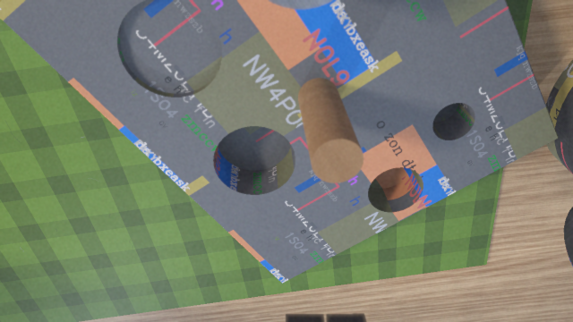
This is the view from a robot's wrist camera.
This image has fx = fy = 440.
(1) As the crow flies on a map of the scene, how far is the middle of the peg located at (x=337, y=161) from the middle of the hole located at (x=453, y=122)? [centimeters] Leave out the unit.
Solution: 6.1
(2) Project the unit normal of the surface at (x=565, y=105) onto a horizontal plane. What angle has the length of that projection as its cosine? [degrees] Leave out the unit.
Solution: 1
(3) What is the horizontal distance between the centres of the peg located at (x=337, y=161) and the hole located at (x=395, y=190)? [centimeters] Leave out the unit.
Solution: 6.3
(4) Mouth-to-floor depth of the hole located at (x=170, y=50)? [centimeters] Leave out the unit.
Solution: 0.4
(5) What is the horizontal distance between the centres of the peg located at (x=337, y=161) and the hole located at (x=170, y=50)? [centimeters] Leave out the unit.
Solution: 6.0
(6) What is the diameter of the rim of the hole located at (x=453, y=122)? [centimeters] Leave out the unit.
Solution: 1.8
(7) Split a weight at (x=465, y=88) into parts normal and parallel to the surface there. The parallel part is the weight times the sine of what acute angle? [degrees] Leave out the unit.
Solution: 0
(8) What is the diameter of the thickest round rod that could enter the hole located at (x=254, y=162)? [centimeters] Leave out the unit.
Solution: 3.6
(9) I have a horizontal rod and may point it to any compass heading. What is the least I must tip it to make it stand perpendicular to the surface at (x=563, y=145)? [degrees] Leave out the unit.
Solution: 1
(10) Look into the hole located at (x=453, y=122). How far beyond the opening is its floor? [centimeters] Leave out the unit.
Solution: 1.7
